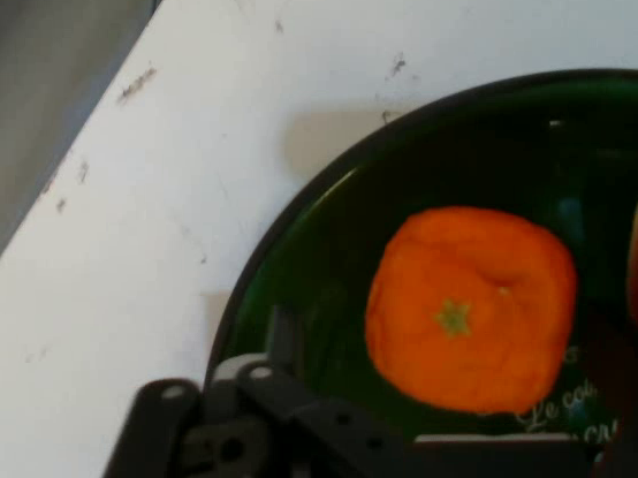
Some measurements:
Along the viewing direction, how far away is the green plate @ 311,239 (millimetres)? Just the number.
202

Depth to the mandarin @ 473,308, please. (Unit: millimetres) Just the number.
185

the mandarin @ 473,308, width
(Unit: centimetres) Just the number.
5.3

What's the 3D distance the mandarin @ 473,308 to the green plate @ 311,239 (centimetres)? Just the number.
4.9

